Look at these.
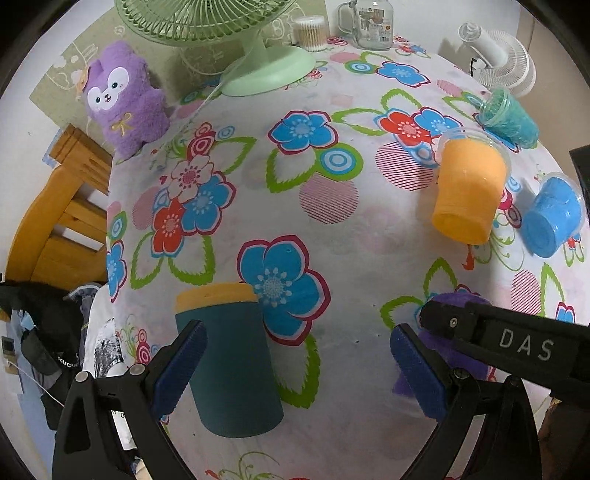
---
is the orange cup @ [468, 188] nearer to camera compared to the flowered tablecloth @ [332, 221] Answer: Yes
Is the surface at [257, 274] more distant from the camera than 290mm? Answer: No
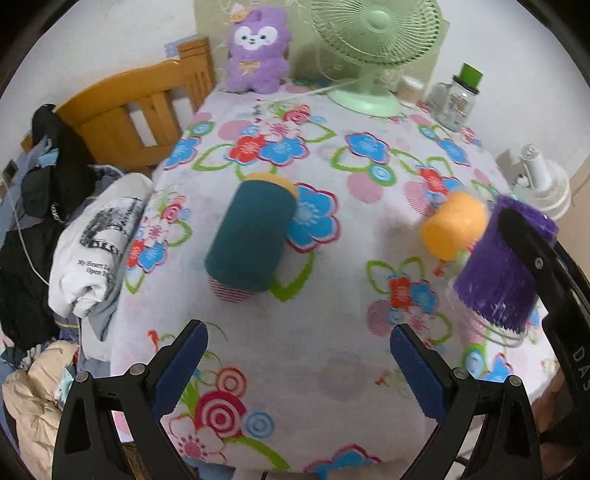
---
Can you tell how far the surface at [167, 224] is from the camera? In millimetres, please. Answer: 254mm
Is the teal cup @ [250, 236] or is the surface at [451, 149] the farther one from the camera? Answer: The surface at [451, 149]
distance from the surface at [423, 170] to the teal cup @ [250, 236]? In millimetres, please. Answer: 311mm
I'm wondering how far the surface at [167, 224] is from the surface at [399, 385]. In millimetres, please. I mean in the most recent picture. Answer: 329mm
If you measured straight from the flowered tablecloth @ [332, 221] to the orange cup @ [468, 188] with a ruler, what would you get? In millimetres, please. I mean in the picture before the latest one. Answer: 122mm
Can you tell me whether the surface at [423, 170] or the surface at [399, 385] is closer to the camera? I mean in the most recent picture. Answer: The surface at [399, 385]
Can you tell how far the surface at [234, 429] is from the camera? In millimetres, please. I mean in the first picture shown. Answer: 118mm
